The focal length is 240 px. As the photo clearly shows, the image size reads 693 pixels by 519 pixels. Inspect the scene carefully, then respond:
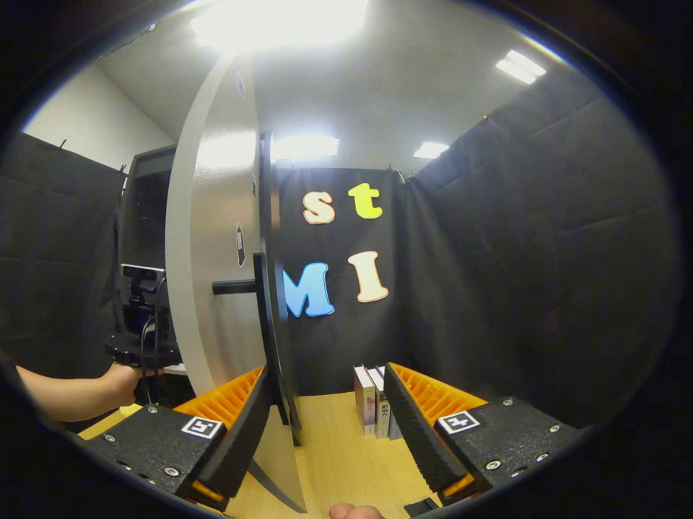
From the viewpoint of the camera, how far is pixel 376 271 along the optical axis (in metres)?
1.212

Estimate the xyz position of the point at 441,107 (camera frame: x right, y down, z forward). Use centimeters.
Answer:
(73.5, -126.9, 125.2)

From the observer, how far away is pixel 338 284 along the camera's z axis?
3.806 feet

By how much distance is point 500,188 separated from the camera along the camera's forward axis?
75.0 centimetres

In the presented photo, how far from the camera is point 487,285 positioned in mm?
813

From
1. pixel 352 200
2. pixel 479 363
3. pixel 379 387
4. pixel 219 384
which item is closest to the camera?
pixel 219 384

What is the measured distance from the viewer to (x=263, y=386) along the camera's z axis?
10.9cm

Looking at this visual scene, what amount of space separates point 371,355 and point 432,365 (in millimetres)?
301

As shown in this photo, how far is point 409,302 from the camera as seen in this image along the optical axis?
3.724 feet

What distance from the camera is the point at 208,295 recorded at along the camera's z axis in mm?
112

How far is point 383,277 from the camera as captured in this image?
3.932ft

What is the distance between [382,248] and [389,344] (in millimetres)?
590

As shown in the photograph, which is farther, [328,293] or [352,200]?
[352,200]

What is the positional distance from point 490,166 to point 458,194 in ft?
0.820

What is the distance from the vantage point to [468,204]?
0.934 metres

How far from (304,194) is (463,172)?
91.0 centimetres

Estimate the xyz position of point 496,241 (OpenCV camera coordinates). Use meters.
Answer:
(0.605, -0.087, 0.789)

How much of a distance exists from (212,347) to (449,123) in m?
2.086

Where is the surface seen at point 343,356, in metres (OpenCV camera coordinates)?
(-0.007, 0.513, 0.993)

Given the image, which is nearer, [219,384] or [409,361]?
[219,384]

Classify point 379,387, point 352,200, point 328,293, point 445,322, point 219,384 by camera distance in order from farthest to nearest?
point 352,200 → point 328,293 → point 445,322 → point 379,387 → point 219,384

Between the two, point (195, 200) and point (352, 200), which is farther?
point (352, 200)

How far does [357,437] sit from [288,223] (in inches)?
46.20
